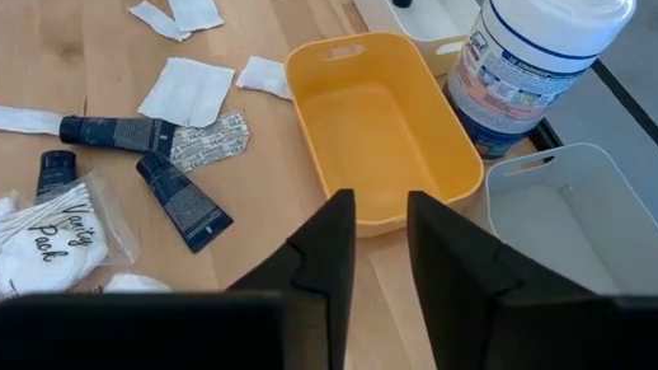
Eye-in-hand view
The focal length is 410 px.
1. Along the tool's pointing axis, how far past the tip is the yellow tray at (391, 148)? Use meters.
0.334 meters
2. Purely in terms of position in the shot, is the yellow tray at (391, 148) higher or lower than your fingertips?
Higher
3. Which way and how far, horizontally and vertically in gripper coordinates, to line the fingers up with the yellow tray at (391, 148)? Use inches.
Right 1.6 inches and down 4.6 inches
